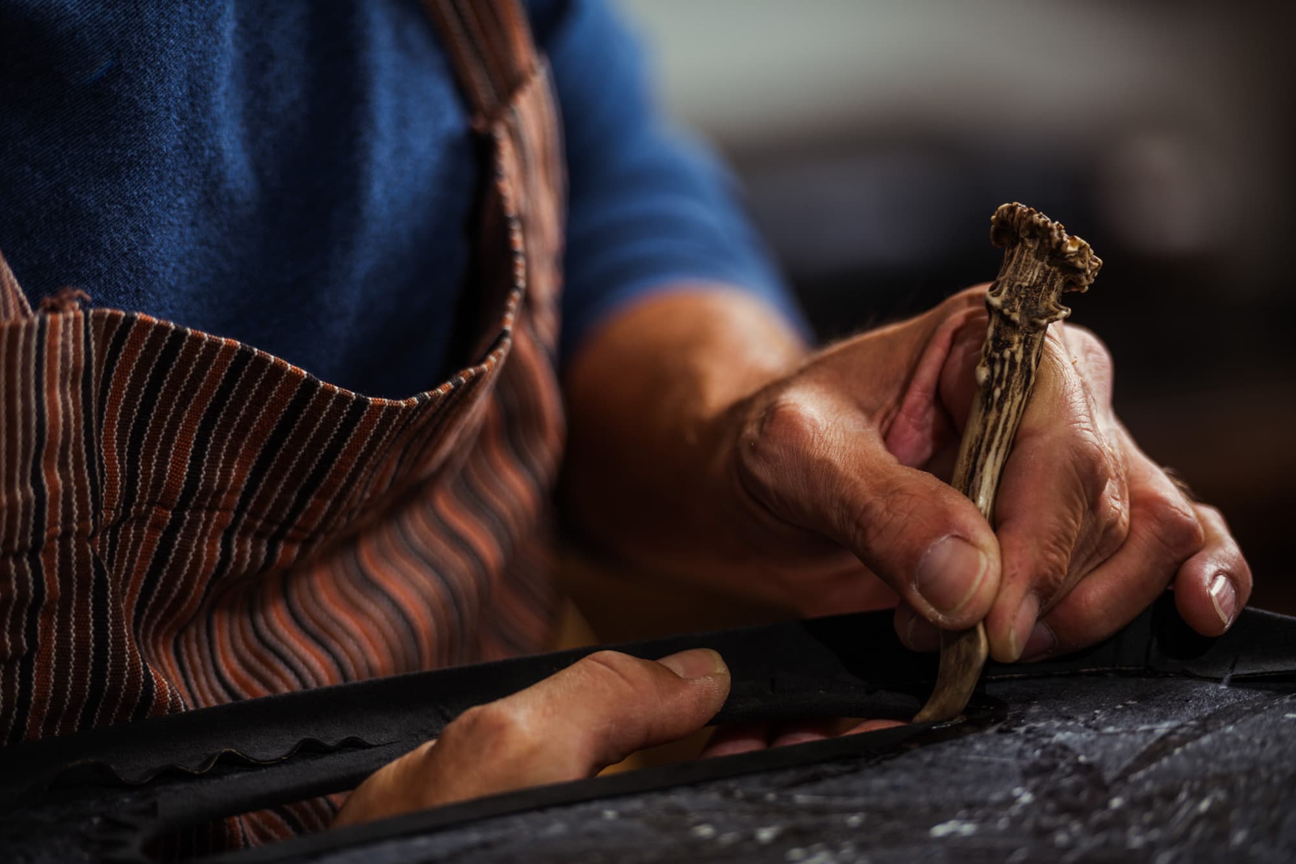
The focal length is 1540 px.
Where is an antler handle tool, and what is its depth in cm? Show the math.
Position in the image: (1007, 397)
Edge pixels: (941, 720), (1042, 214)
Size in pixels = √((1042 - 941)² + (720 - 214)²) = 516 px
True size ≈ 13.0 cm
Distance from the camera = focal length · true size / size in pixels = 1540 · 13.0 / 516 = 38.8 cm
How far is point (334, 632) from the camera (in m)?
0.451
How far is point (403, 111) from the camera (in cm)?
50.1
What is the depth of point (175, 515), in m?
0.395
